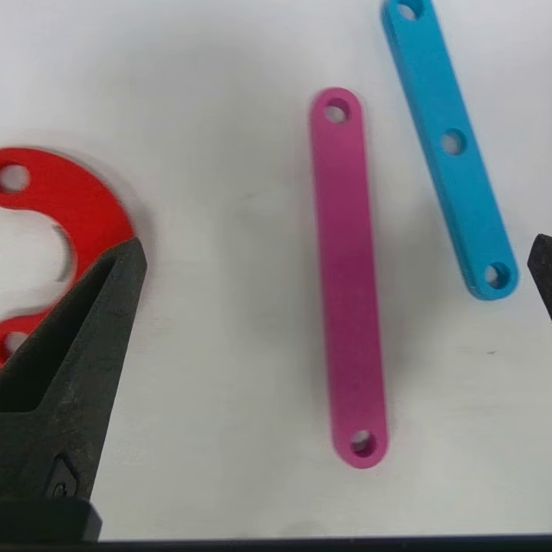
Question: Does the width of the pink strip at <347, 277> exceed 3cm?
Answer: no

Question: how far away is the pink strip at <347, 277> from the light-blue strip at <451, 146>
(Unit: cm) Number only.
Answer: 6.4

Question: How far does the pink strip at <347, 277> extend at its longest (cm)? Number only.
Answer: 12.9

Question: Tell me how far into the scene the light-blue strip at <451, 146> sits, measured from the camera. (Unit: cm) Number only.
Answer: 18.1

